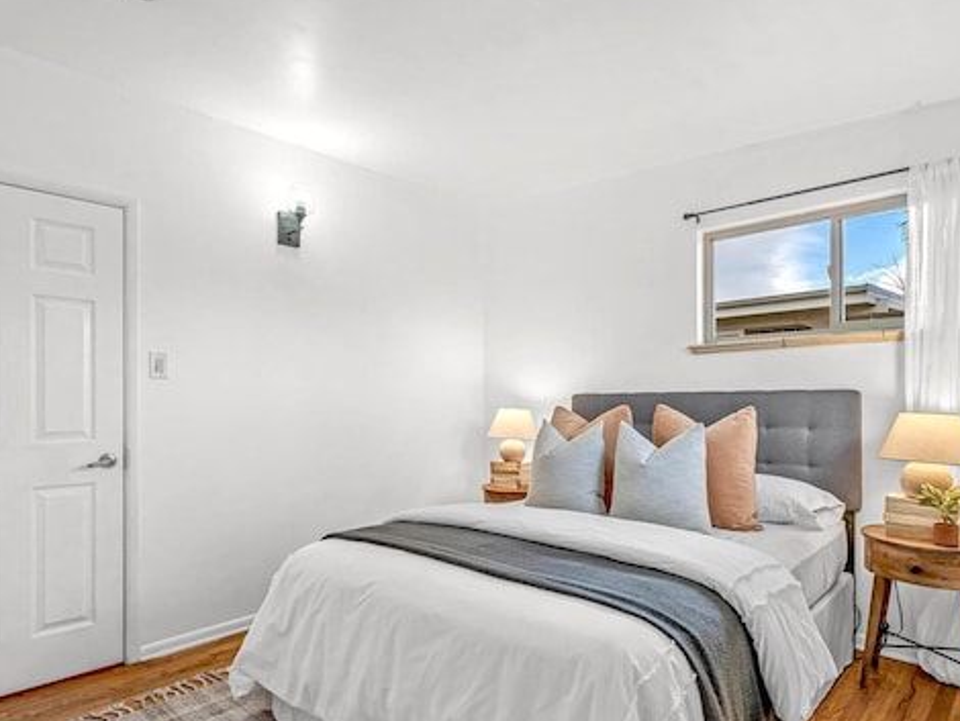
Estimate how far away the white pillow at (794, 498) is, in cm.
283.8
